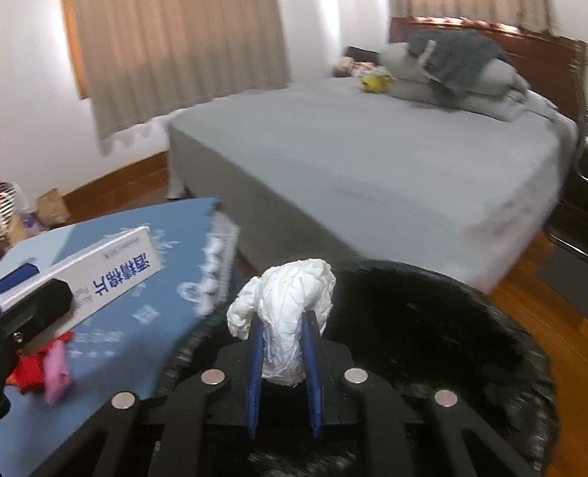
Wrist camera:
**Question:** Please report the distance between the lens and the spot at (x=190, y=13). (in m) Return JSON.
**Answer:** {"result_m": 1.625}

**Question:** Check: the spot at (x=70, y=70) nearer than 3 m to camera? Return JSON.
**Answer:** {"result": true}

